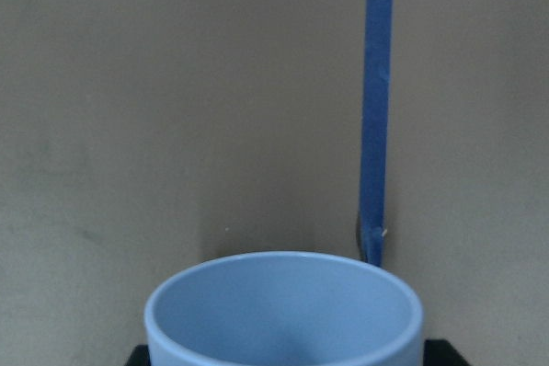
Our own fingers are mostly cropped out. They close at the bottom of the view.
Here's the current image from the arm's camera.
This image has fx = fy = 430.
Distance from the fingertips to the cup near (278, 333): 0.3 inches.
